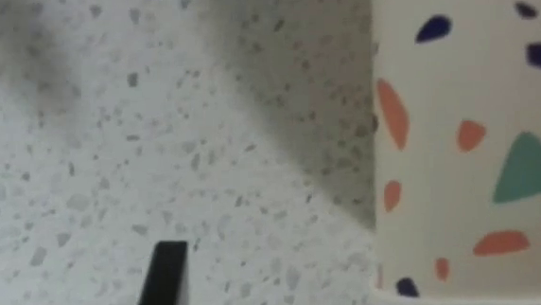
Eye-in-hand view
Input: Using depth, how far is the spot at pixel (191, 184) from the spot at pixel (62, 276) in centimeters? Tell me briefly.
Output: About 4.3 centimetres apart.
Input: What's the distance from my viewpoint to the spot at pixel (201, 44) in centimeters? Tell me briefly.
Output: 19.0 centimetres or so.
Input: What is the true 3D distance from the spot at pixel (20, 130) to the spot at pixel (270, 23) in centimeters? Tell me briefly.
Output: I get 7.3 centimetres.
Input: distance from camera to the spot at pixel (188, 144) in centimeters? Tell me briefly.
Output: That's 19.1 centimetres.
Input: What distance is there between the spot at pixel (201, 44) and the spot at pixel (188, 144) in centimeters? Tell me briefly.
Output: It's about 2.7 centimetres.
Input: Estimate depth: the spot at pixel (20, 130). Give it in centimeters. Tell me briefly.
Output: 18.1 centimetres or so.
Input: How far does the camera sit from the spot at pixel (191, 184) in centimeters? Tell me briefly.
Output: It's 19.2 centimetres away.
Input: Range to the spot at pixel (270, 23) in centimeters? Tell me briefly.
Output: Depth: 19.4 centimetres.
